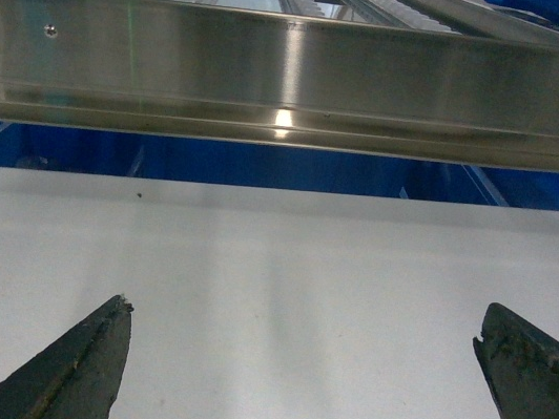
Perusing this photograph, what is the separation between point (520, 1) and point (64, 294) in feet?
1.91

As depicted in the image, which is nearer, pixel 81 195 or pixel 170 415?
pixel 170 415

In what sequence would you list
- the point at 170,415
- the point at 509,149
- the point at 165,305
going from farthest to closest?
the point at 509,149, the point at 165,305, the point at 170,415

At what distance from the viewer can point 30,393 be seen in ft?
0.22

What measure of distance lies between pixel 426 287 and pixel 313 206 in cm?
12.8

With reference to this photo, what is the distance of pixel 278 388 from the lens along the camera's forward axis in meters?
0.28

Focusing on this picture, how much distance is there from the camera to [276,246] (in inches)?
14.69

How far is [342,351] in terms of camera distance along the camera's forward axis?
0.30m

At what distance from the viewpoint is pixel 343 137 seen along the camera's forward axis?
353 mm

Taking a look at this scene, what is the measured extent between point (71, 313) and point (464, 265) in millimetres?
332

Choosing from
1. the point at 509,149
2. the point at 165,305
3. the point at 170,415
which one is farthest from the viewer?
the point at 509,149

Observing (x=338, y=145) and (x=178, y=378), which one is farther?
(x=338, y=145)

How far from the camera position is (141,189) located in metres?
0.40

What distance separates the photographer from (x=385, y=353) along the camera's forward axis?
12.15 inches

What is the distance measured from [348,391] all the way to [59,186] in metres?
0.31

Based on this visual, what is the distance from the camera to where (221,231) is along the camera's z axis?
0.38 metres

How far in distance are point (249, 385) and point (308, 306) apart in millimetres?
80

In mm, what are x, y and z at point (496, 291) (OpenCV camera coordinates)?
(187, 71, 369)

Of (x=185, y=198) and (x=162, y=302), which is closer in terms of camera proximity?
(x=162, y=302)

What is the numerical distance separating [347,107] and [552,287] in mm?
248

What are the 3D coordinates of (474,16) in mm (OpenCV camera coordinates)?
(233, -232, 516)

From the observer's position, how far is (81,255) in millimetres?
338

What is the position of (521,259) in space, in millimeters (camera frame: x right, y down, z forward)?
(228, 48, 403)
